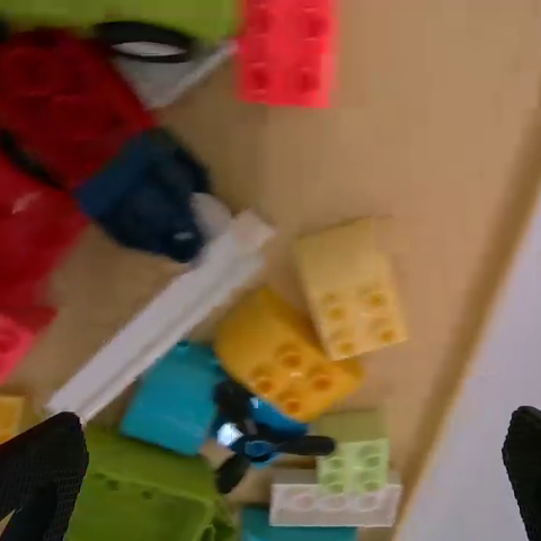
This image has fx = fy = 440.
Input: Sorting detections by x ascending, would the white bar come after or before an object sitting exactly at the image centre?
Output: before
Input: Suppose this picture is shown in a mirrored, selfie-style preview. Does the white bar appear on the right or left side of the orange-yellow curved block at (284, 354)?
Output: right
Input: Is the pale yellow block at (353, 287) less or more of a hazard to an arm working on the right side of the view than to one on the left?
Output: more
